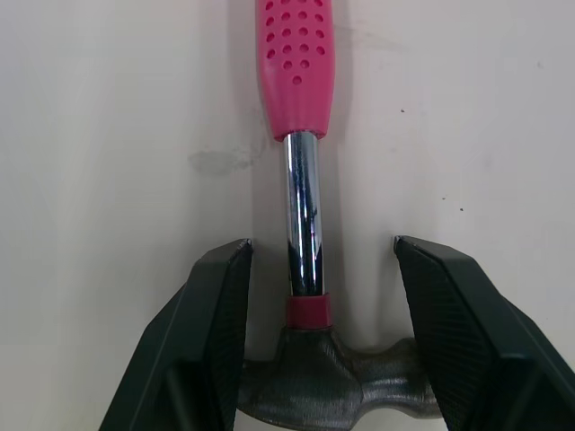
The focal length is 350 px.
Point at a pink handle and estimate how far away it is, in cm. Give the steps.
Pixel: (296, 57)
Edges: (259, 70), (334, 69)
Apparent size = sqrt((334 - 259)^2 + (70 - 69)^2) = 75 px
Physical size: about 2.1 cm
Distance from the camera = focal length * physical size / apparent size = 350 * 2.1 / 75 = 9.8 cm
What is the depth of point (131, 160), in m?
0.102
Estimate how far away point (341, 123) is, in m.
0.108
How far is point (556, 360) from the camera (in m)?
0.058
